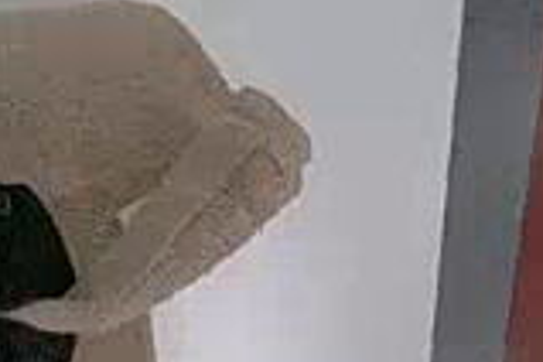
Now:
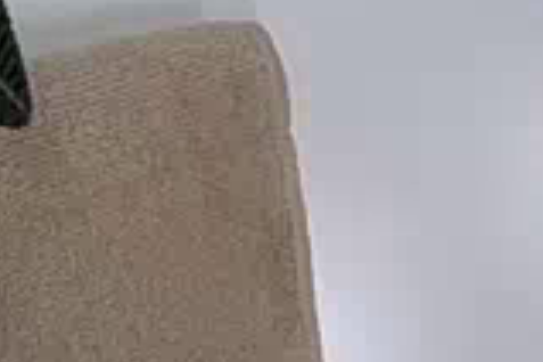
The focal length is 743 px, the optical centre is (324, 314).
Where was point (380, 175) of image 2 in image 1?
[257, 321]
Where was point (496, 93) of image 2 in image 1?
[378, 249]
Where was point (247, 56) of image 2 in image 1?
moved
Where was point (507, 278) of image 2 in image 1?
out of view
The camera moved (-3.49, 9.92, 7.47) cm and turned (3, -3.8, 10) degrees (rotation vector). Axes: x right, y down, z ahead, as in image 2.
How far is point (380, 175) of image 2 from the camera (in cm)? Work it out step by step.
Match in image 1: (257, 321)
Lens distortion: small
With the camera's turn undone = (257, 321) rotated by (-3, 3.8, -10) degrees = (312, 367)
Parallax in y = 367 − 175 = 192 px
Pixels from centre = 367 − 314 = 53 px
Depth = (focal length × move down − pixels from centre × move ahead) ÷ parallax = (743 × 9.92 − 53 × 7.47) ÷ 192 = (7370.56 − 395.91) ÷ 192 = 6974.65 ÷ 192 = 36.3 cm
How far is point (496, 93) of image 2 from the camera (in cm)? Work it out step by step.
Match in image 1: (378, 249)
Lens distortion: small
With the camera's turn undone = (378, 249) rotated by (-3, 3.8, -10) degrees = (419, 275)
Parallax in y = 275 − 93 = 182 px
Pixels from centre = 275 − 314 = -39 px
Depth = (focal length × move down − pixels from centre × move ahead) ÷ parallax = (743 × 9.92 − (-39) × 7.47) ÷ 182 = (7370.56 − (-291.33)) ÷ 182 = 7661.89 ÷ 182 = 42.1 cm
